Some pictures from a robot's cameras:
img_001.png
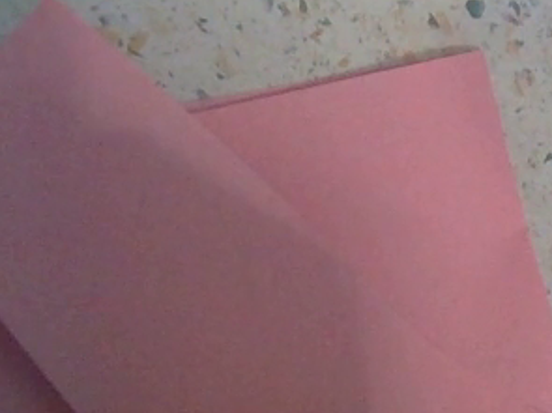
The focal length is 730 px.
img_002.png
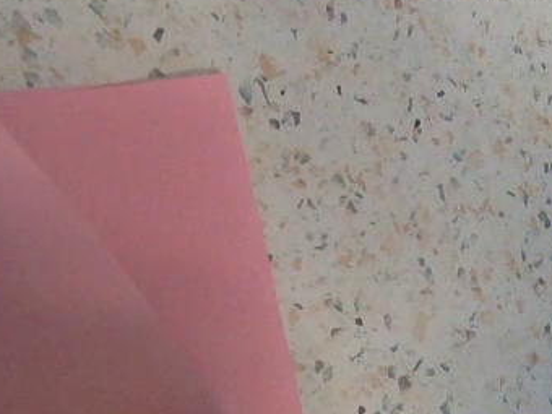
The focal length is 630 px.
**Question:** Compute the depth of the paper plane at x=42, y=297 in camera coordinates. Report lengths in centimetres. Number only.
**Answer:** 7.7

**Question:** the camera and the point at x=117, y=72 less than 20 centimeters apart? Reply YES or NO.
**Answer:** YES.

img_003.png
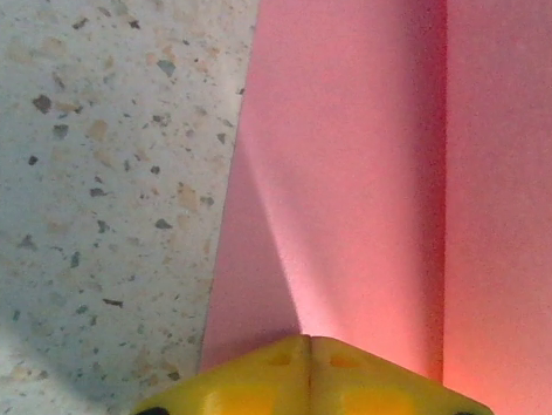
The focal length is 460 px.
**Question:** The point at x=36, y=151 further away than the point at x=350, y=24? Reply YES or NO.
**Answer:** NO.

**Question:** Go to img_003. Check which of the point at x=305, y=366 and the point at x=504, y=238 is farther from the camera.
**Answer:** point at x=504, y=238

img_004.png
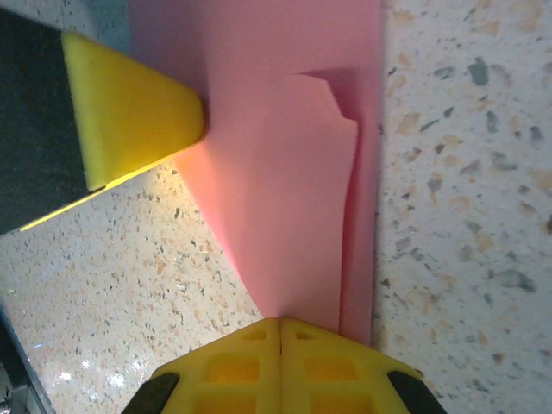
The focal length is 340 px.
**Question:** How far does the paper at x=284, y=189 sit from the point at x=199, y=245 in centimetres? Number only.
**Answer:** 4.2

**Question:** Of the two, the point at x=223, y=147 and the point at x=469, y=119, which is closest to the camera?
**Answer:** point at x=469, y=119

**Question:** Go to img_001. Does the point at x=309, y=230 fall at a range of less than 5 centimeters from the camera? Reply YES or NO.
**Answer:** NO.

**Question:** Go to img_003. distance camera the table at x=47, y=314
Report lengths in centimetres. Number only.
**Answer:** 7.4

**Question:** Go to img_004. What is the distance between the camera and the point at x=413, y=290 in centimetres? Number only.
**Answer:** 7.3

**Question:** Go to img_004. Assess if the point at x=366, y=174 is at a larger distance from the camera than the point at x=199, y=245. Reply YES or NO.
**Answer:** NO.

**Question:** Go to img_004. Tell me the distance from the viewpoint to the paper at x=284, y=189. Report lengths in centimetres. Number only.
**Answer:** 8.9

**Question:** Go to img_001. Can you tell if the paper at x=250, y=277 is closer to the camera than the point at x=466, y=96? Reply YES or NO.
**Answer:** YES.

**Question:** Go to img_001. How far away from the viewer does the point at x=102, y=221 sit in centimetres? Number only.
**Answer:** 7.8

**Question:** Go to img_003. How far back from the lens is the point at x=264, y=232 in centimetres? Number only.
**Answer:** 8.8

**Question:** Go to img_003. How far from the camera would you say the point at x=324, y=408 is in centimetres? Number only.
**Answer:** 6.5

